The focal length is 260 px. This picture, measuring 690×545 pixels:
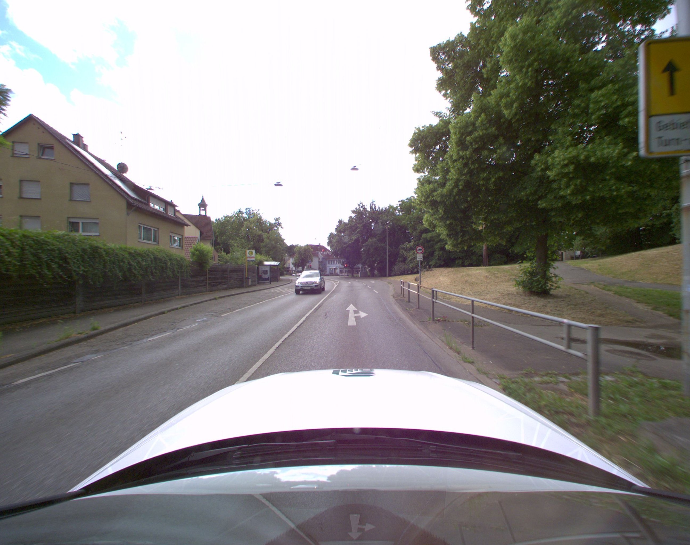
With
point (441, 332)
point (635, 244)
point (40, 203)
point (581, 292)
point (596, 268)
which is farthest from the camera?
point (635, 244)

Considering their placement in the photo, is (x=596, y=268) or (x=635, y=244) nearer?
(x=596, y=268)

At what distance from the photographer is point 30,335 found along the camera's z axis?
226 inches

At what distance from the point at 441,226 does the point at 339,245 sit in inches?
1785

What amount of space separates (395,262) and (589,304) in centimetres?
4541

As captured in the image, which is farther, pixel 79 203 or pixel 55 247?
pixel 79 203

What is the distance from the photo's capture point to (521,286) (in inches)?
439

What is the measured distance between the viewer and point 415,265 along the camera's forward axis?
48.1m

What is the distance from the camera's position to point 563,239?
10736 millimetres

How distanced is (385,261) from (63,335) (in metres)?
47.4

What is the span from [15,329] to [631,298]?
19.2 metres

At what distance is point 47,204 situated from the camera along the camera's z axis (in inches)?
736

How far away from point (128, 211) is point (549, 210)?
2659cm

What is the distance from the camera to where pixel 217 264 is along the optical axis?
19052mm

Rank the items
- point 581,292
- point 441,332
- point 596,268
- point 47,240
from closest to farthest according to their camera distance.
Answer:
point 441,332
point 47,240
point 581,292
point 596,268

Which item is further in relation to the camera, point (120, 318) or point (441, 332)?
point (120, 318)

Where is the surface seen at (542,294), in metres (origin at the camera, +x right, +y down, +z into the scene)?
(7.93, 0.97, 10.62)

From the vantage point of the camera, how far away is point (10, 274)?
676 centimetres

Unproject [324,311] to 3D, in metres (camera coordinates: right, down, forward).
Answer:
(-0.98, 1.57, 10.07)

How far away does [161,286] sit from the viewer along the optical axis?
13.0m

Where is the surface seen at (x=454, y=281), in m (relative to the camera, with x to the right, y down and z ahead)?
(7.81, 0.78, 19.28)

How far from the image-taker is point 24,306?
6987 mm

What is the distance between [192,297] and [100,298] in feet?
15.5
